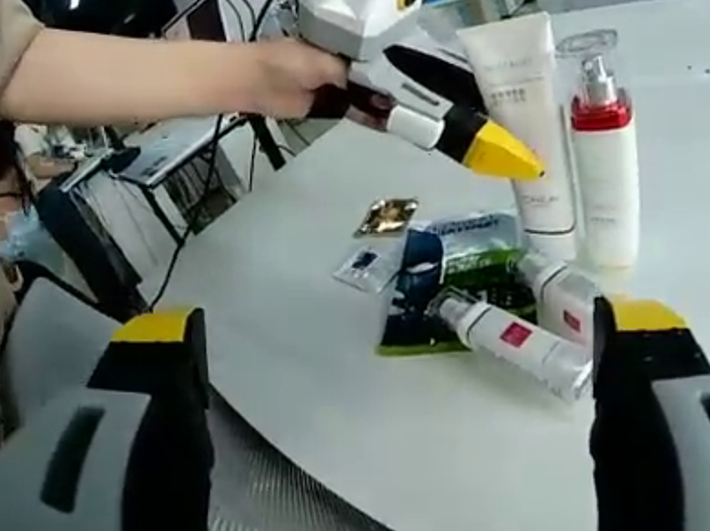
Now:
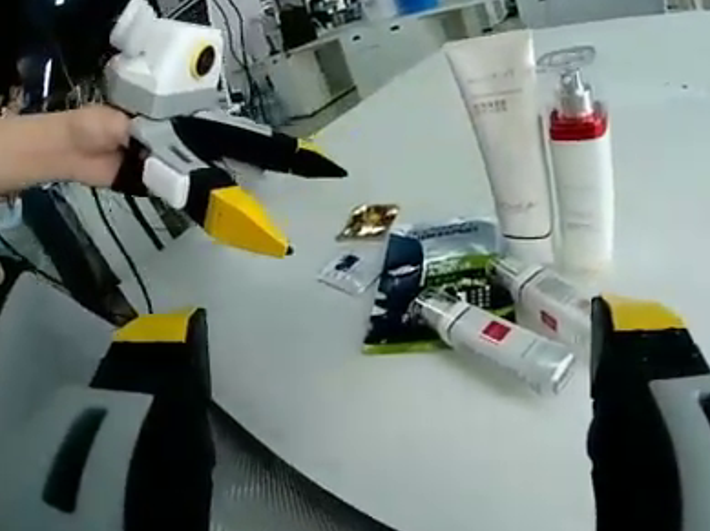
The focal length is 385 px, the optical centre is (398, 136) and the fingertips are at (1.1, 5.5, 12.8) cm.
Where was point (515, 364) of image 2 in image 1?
[536, 368]
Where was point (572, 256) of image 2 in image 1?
[596, 252]
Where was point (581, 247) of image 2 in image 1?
[605, 242]
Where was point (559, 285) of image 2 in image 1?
[583, 283]
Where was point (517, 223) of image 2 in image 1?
[539, 217]
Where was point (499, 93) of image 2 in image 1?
[517, 82]
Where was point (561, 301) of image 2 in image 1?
[584, 301]
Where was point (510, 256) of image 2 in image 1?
[532, 252]
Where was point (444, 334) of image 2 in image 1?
[463, 336]
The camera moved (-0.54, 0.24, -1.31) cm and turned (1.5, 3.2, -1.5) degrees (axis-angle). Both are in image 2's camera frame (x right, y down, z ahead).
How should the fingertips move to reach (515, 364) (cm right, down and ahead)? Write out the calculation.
Same point in image 1: (536, 368)
Lens distortion: too large to triangulate
Depth by eye ~ 18.6 cm
Right of the camera ~ 6.7 cm
Down from the camera ~ 13.1 cm
Offset = (right, down, depth) - fingertips = (6.7, 13.1, 18.6) - (1.1, 5.5, 12.8) = (5.6, 7.6, 5.8) cm
Between the fingers? no
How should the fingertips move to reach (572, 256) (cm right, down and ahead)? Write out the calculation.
Same point in image 1: (596, 252)
Lens distortion: too large to triangulate
Depth by eye ~ 25.7 cm
Right of the camera ~ 13.0 cm
Down from the camera ~ 8.9 cm
Offset = (right, down, depth) - fingertips = (13.0, 8.9, 25.7) - (1.1, 5.5, 12.8) = (11.9, 3.4, 12.9) cm
Between the fingers? no
